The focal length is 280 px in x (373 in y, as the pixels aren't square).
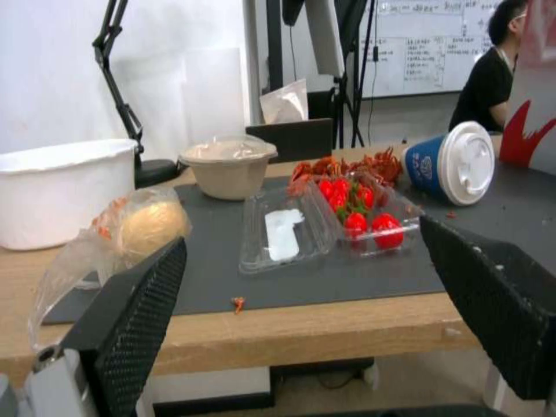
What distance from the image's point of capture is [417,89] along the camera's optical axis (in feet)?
8.588

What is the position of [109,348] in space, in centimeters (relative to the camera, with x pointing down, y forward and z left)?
(2.5, 6.9, 4.1)

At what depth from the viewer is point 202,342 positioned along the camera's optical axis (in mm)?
228

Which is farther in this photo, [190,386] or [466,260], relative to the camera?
[190,386]

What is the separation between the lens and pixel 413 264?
0.959 feet

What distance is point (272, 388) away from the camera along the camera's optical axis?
1121 millimetres

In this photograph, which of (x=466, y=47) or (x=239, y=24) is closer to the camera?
(x=239, y=24)

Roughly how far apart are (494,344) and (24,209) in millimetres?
505

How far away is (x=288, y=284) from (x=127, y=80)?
0.768 m

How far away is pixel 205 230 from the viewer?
0.410 meters

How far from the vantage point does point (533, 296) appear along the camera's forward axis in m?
0.071

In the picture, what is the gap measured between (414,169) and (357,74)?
7.450ft

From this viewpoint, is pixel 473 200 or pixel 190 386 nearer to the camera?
pixel 473 200

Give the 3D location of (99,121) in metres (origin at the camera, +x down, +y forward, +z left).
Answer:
(-0.197, 0.827, 0.527)

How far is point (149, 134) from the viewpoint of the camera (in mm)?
843

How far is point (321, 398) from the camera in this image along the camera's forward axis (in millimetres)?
1111

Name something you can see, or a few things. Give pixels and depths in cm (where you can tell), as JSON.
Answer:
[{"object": "beige bowl", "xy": [228, 168], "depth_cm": 46.8}, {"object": "knotted clear bag", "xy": [145, 226]}, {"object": "blue cup", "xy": [449, 163], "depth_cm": 38.6}]

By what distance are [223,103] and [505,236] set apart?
0.666 meters
